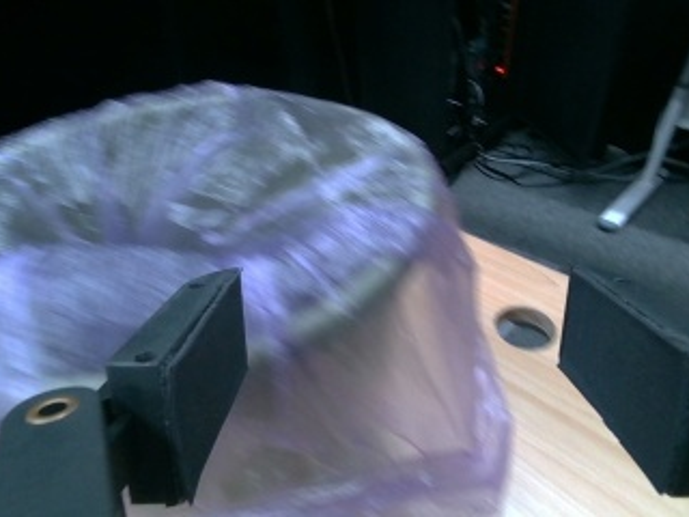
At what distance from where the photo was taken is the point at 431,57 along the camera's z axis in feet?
4.880

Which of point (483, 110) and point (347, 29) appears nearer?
point (347, 29)

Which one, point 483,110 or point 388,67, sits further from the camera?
point 483,110

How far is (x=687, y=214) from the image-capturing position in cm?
156.6

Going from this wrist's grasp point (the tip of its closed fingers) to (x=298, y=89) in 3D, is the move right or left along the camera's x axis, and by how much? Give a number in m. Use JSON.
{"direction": "left", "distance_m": 0.168}

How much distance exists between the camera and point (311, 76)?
61.44 inches

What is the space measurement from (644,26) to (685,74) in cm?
22.5

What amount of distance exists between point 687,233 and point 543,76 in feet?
2.456

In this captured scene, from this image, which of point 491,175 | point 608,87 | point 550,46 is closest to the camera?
point 608,87

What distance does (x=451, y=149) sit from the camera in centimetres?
180.9

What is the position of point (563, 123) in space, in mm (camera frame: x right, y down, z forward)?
(802, -493, 1679)

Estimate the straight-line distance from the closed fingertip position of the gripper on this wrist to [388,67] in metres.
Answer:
1.571

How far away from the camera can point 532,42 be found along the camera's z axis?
172.1 cm

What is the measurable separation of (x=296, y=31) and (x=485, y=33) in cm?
79.5

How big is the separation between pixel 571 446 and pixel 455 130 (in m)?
1.678

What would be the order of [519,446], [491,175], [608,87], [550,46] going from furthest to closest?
1. [491,175]
2. [550,46]
3. [608,87]
4. [519,446]

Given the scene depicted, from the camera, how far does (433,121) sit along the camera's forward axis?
5.315 feet

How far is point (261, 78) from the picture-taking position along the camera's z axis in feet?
5.157

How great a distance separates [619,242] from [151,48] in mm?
1556

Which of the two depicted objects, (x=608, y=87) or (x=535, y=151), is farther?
(x=535, y=151)

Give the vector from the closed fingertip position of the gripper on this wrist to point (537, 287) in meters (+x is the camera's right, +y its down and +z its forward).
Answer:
(0.163, 0.020, 0.310)

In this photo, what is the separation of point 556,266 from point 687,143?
2.749 feet

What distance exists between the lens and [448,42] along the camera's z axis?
57.29 inches

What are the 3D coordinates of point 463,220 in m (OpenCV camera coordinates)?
(0.426, -0.134, 1.648)

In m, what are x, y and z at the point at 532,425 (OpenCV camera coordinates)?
(0.129, 0.114, 0.315)

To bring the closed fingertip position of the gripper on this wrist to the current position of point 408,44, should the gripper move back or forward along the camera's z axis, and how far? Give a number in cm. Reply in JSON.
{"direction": "forward", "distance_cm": 136.9}

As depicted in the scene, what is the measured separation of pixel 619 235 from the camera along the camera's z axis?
4.925 ft
